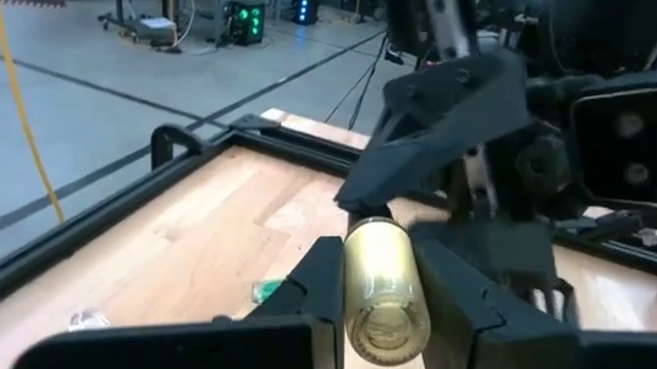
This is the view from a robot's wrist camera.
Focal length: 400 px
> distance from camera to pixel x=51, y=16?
416.3 centimetres
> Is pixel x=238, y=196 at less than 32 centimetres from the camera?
no
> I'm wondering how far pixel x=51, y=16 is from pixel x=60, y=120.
262.6 centimetres
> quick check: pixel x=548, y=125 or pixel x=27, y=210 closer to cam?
pixel x=548, y=125
